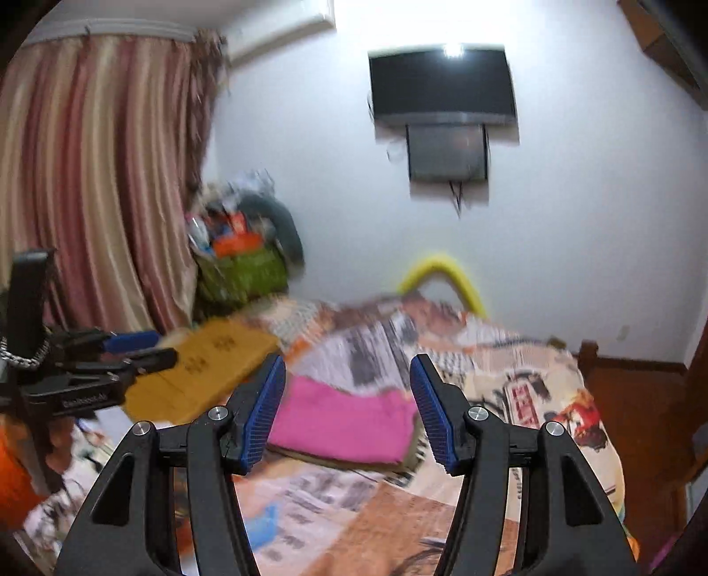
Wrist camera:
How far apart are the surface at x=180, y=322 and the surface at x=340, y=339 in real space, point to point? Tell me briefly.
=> approx 4.4 feet
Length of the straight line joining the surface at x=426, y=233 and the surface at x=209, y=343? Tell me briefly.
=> They're about 3.9 feet apart.
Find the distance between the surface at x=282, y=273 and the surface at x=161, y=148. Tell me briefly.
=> The distance is about 4.0 feet.
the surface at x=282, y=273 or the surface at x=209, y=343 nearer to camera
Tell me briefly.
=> That's the surface at x=209, y=343.
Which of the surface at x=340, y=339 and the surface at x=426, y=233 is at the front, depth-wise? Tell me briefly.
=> Pretty sure it's the surface at x=340, y=339.
